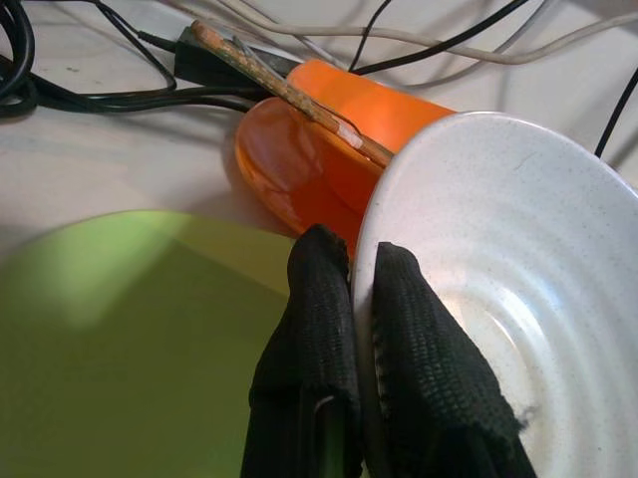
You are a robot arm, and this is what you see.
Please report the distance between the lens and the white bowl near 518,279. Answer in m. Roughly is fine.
about 0.17 m

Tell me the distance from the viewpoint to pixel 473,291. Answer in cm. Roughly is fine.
about 16 cm

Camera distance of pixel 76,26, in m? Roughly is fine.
about 0.33 m

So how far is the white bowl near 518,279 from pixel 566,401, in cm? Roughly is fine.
about 5 cm

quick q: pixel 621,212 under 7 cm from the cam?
no

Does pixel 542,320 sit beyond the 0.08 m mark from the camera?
yes

